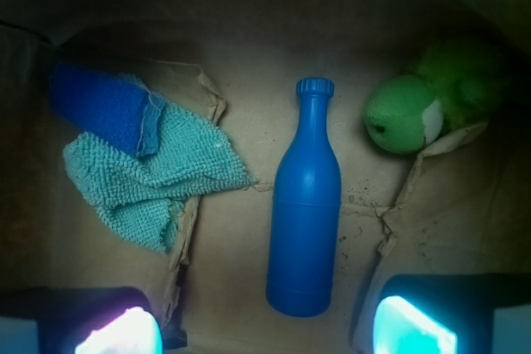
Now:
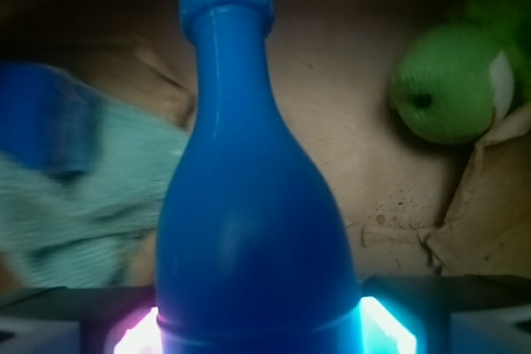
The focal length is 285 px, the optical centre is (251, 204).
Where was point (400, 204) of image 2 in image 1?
[366, 189]
